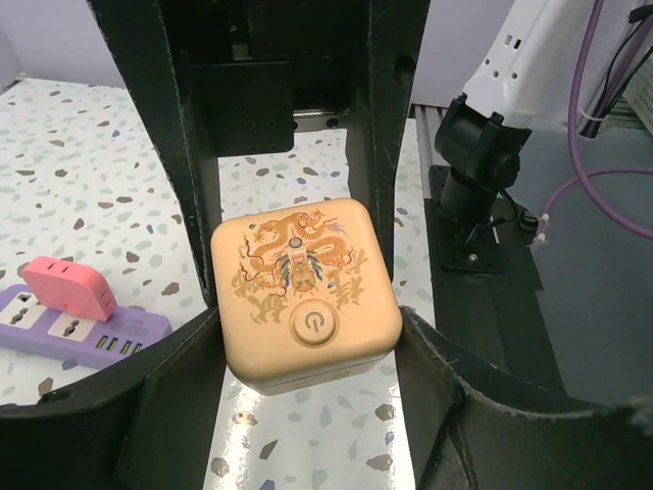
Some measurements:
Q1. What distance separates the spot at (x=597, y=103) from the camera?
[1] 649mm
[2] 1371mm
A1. 1

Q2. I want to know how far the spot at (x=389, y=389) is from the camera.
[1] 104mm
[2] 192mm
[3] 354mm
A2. 3

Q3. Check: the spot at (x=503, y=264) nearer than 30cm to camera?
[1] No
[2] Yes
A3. 1

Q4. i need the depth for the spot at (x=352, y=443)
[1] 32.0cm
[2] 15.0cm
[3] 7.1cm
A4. 1

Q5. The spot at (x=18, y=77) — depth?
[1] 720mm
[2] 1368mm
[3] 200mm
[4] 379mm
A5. 1

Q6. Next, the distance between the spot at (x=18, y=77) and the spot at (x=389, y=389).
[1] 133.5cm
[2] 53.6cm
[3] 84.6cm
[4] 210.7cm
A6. 3

